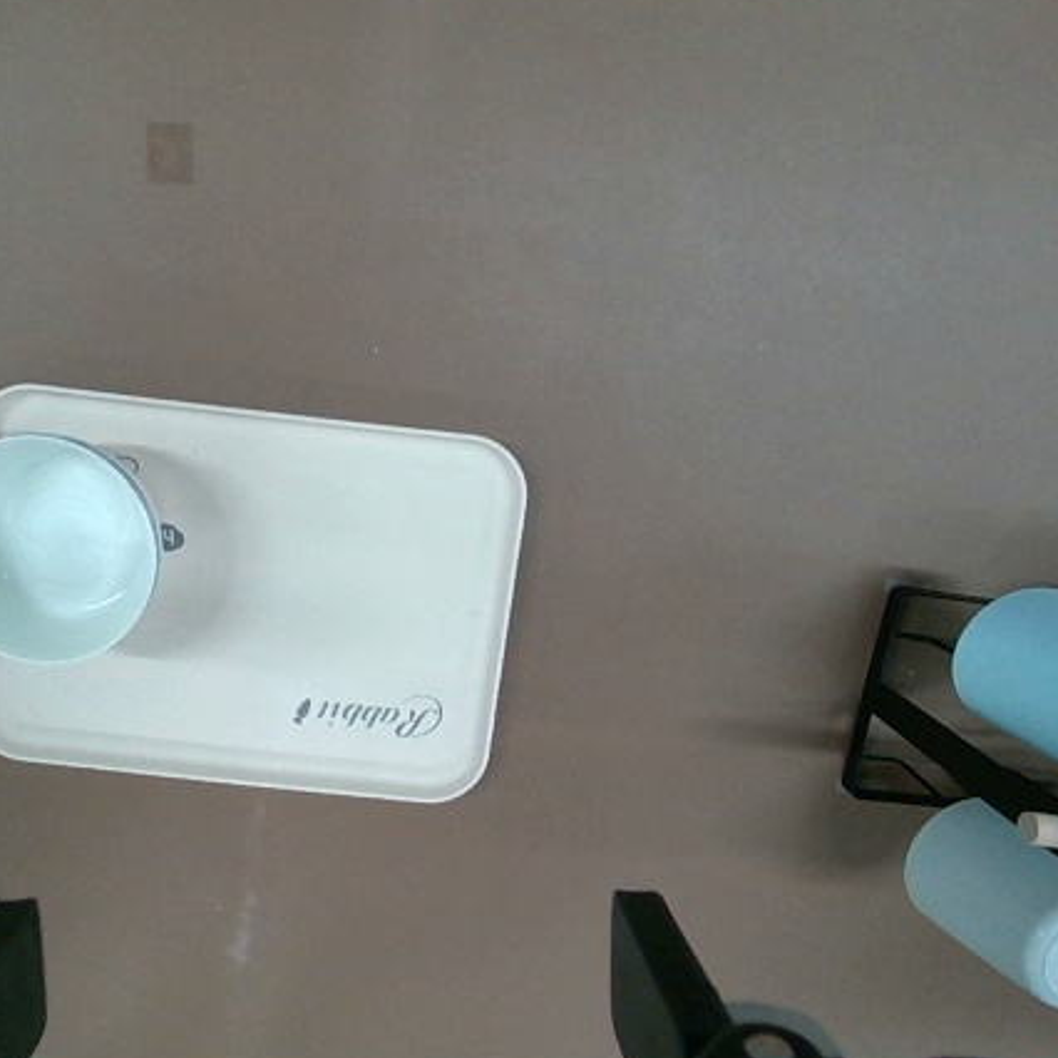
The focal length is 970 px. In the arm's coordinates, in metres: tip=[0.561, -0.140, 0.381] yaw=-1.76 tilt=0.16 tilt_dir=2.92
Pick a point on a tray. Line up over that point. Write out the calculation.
Tray: pixel (339, 589)
Where the gripper would land: (376, 493)
Gap right in the image: about -0.023 m
Gap up in the image: about -0.055 m
Image right, in the arm's axes = (cos(yaw), sin(yaw)) = (cos(-1.76), sin(-1.76)) = (-0.188, -0.982)
Image up, in the arm's axes = (-sin(yaw), cos(yaw)) = (0.982, -0.188)
Move = gap right * image right + gap up * image up = -0.023 * (-0.188, -0.982) + (-0.055) * (0.982, -0.188) = (-0.050, 0.033) m
Goal = tip + move = (0.561, -0.140) + (-0.050, 0.033) = (0.511, -0.107) m
Distance to move = sqrt((-0.050)^2 + 0.033^2) = 0.060 m
Lined up before the move (within 0.02 m)? 0.060 >= 0.02, so no
